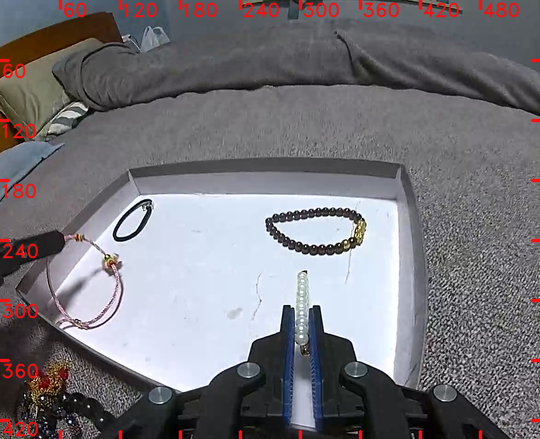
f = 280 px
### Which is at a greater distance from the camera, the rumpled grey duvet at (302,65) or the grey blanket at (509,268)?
the rumpled grey duvet

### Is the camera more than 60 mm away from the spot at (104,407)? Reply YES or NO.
YES

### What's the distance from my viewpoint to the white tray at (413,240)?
roughly 153 mm

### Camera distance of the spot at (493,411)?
roughly 80 mm

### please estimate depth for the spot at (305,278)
roughly 152 mm

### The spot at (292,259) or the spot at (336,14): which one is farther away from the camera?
the spot at (336,14)

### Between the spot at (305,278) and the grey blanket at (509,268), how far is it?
roughly 148 mm

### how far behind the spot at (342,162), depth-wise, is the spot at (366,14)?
roughly 1363 mm

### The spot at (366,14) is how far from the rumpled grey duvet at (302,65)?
roughly 1656 mm

